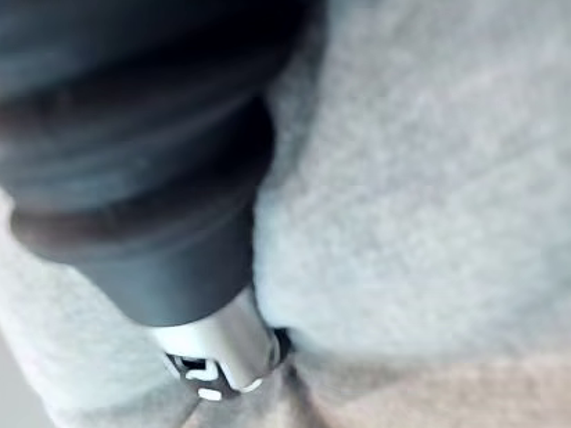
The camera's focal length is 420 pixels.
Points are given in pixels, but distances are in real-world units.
How much distance lies between point (97, 125) and point (143, 177), point to point?
Approximately 9 mm.
How much distance lies between point (190, 154) and point (0, 259), point to point?
Approximately 45 mm.
Less than 100 mm from the camera: is that where point (370, 179) is? Reply YES or NO.
YES.
Give the depth of point (190, 154) relative to the camera.
Approximately 62 mm.
Which is the more distant of point (258, 302) and point (97, 125)?
Point (258, 302).
Compute the depth of point (0, 259) in camera coordinates.
Approximately 75 mm.
